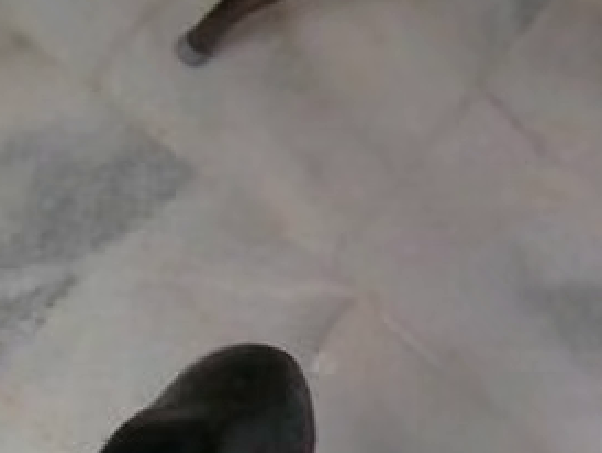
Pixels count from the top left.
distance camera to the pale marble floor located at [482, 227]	69.3 cm.
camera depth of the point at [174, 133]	80.8 cm.
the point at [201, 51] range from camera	80.2 cm.
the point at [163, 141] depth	80.8 cm.
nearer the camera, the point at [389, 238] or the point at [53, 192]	The point at [389, 238].
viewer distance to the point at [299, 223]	74.1 cm.
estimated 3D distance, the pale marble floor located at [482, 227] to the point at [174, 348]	26.9 cm.
